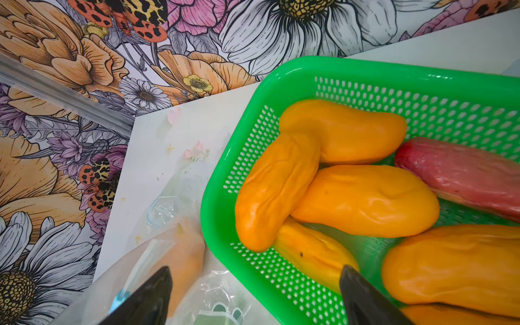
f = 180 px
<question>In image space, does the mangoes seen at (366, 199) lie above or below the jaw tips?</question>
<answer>above</answer>
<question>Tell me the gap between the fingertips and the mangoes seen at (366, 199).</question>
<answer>roughly 15.2 centimeters</answer>
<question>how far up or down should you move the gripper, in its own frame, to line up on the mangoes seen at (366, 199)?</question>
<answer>down 2.3 centimeters</answer>
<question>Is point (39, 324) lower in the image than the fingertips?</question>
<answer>yes</answer>
